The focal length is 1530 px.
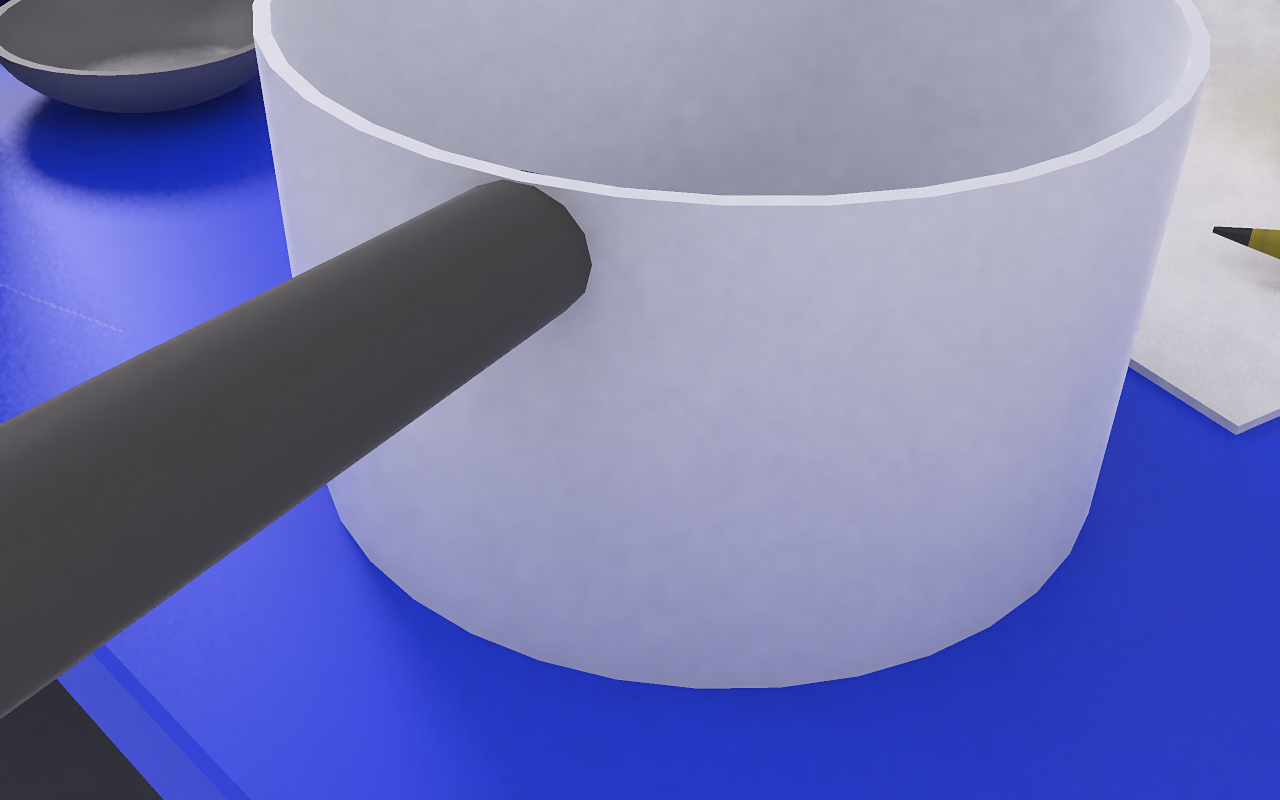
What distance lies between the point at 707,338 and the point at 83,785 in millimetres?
1082

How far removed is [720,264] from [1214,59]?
13.77 inches

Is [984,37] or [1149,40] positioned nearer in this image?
[1149,40]

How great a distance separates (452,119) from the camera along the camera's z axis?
13.92 inches

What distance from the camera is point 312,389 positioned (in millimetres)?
159

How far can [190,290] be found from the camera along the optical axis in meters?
0.374

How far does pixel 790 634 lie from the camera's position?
0.259 m

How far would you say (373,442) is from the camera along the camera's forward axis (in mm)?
172

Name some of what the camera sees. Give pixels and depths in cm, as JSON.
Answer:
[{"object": "bowl", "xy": [129, 48], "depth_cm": 49.0}]

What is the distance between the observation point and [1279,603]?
286 mm

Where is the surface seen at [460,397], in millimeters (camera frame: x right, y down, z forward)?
(-29, 0, 244)

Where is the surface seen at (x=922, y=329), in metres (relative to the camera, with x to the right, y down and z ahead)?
(0.042, -0.010, 0.227)

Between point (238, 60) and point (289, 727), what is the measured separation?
24.7cm

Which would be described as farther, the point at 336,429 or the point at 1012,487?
the point at 1012,487

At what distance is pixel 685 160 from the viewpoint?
38.6cm

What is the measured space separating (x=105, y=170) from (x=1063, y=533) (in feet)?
0.927

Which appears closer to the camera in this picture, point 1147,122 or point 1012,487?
point 1147,122

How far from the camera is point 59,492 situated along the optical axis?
129 mm
